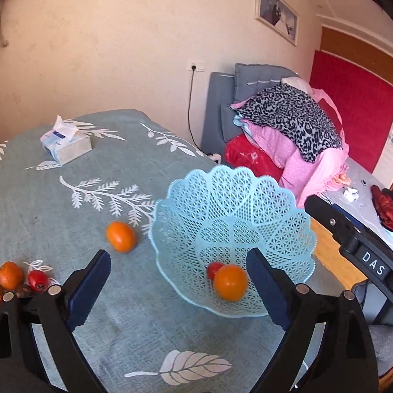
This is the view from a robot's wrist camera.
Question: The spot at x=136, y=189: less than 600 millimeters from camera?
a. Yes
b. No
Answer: a.

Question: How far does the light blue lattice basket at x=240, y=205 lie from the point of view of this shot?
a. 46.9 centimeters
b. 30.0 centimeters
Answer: b.

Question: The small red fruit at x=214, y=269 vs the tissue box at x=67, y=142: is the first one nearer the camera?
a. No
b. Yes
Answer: b.

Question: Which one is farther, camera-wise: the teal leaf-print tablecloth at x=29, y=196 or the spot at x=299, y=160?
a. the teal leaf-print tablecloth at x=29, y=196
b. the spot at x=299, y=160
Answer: b.

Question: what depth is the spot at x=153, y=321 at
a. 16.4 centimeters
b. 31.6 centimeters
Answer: a.

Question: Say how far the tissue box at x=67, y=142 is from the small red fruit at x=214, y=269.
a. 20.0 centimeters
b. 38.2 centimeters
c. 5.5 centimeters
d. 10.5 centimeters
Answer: b.

